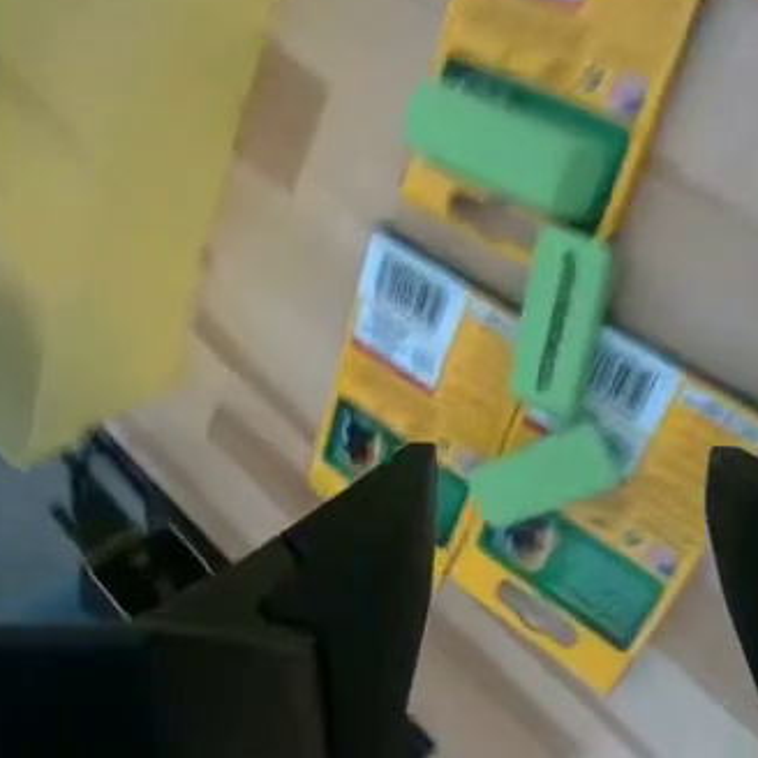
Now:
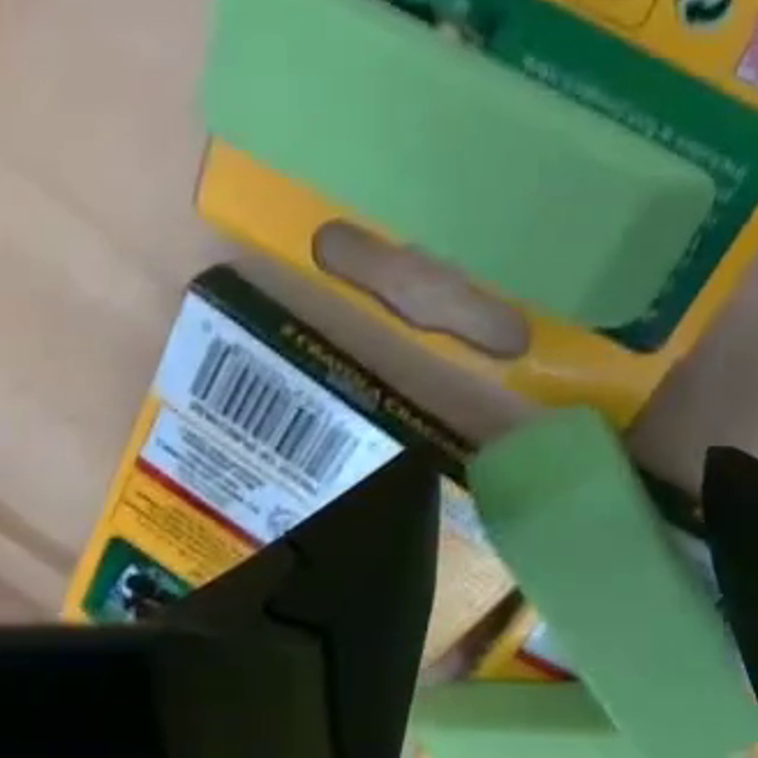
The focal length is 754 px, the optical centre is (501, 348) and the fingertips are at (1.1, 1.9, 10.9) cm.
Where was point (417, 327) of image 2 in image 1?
[484, 236]
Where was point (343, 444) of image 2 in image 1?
[444, 298]
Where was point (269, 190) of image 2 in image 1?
[430, 179]
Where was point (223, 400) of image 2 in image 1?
[389, 287]
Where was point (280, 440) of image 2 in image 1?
[416, 304]
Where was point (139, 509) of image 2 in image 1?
[352, 373]
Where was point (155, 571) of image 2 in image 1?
[359, 418]
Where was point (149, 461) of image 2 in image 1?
[357, 337]
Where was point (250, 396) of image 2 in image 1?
[401, 281]
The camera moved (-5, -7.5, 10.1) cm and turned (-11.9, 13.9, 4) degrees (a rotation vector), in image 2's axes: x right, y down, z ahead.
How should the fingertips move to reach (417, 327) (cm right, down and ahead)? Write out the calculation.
Same point in image 1: (484, 236)
Lens distortion: small
With the camera's turn undone = (484, 236) rotated by (11.9, -13.9, -4) degrees = (275, 68)
Parallax in y = 68 - 327 = -259 px
Pixels from centre = 68 - 348 = -280 px
Depth = (focal length * move down - pixels from centre * move ahead) / parallax = (754 * (-7.5) - (-280) * 10.1) / (-259) = (-5655 - (-2828)) / (-259) = -2827 / (-259) = 10.9 cm
Right of the camera = (x - centre x) * depth / focal length = (417 - 501) * 10.9 / 754 = -1.2 cm
Down from the camera = (y - centre y) * depth / focal length = (327 - 348) * 10.9 / 754 = -0.3 cm
Offset = (right, down, depth) - fingertips = (-1.2, -0.3, 10.9) - (1.1, 1.9, 10.9) = (-2.3, -2.2, 0.0) cm
Would the fingertips close on that exact spot? no
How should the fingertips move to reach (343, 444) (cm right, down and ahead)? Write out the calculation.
Same point in image 1: (444, 298)
Lens distortion: small
With the camera's turn undone = (444, 298) rotated by (11.9, -13.9, -4) degrees = (237, 140)
Parallax in y = 140 - 444 = -304 px
Pixels from centre = 140 - 348 = -208 px
Depth = (focal length * move down - pixels from centre * move ahead) / parallax = (754 * (-7.5) - (-208) * 10.1) / (-304) = (-5655 - (-2100.8)) / (-304) = -3554.2 / (-304) = 11.7 cm
Right of the camera = (x - centre x) * depth / focal length = (343 - 501) * 11.7 / 754 = -2.5 cm
Down from the camera = (y - centre y) * depth / focal length = (444 - 348) * 11.7 / 754 = 1.5 cm
Offset = (right, down, depth) - fingertips = (-2.5, 1.5, 11.7) - (1.1, 1.9, 10.9) = (-3.6, -0.4, 0.8) cm
Would the fingertips close on that exact spot? maybe
